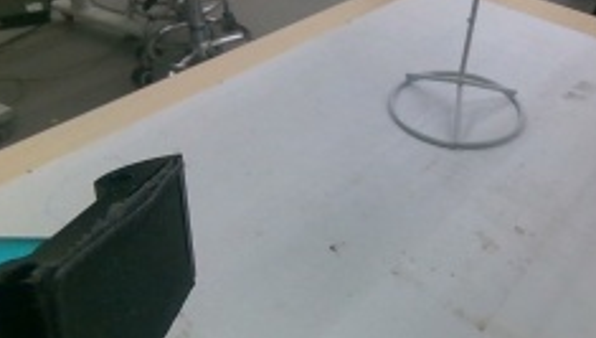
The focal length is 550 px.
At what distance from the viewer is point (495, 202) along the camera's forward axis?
0.43 m

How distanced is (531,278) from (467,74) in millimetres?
275

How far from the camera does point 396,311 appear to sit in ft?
1.18

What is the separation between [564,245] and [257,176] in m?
0.25

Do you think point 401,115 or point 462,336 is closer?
point 462,336

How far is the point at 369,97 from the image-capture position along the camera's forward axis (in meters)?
0.56

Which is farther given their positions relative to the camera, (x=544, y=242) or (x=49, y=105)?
(x=49, y=105)

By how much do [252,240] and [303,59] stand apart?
0.28 meters

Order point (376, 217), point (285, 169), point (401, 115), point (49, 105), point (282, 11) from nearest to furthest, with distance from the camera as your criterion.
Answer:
point (376, 217) < point (285, 169) < point (401, 115) < point (49, 105) < point (282, 11)

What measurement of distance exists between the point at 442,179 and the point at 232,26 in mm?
1579

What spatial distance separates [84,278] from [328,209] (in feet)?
1.23

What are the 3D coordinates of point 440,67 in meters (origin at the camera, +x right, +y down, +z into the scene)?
(0.161, -0.115, 0.607)

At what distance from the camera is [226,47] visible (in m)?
1.74

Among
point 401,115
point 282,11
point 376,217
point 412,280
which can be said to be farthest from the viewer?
point 282,11

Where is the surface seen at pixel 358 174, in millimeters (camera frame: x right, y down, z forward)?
(53, 4, 469)

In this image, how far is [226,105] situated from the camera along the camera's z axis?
0.56 m

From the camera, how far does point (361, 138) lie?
19.96 inches

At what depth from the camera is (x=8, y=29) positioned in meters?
2.10

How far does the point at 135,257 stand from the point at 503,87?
53.8cm

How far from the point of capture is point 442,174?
0.46 meters

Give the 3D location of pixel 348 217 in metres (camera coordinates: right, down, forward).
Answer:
(0.041, 0.037, 0.430)

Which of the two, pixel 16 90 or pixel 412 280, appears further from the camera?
pixel 16 90

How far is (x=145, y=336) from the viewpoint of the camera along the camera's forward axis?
78 millimetres
